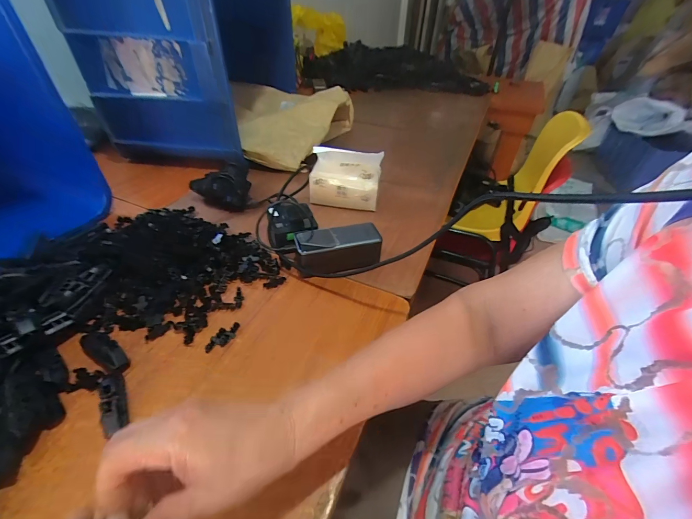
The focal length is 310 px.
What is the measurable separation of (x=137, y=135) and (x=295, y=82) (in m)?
0.89

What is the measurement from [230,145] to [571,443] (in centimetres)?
74.7

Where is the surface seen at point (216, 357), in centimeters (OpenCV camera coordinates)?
(-15.6, 11.8, 37.7)

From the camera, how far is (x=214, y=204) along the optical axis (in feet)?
2.07

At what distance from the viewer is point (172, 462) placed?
0.656ft

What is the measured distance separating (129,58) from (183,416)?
72.5 cm

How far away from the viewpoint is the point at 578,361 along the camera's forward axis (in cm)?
21.8

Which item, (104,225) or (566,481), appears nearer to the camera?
(566,481)

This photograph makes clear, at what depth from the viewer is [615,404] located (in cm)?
17.4

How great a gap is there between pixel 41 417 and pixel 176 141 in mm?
577

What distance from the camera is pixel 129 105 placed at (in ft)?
2.21

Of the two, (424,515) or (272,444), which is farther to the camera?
(424,515)

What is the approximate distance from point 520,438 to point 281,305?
1.016ft

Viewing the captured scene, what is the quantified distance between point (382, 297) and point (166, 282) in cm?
30.4

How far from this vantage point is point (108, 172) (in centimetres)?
71.6

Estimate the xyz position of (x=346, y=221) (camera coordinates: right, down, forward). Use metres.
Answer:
(0.001, -0.076, 0.614)

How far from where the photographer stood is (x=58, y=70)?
749mm

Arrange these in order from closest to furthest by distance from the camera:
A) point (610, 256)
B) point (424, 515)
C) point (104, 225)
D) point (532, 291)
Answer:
1. point (610, 256)
2. point (532, 291)
3. point (424, 515)
4. point (104, 225)

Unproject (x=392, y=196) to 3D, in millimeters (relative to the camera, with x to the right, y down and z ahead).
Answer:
(97, -133, 660)

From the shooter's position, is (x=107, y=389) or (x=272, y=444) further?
(x=107, y=389)

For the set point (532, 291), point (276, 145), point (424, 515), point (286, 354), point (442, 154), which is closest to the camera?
point (532, 291)

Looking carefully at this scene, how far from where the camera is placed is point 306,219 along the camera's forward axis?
49.6 cm

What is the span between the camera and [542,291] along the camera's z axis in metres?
0.26
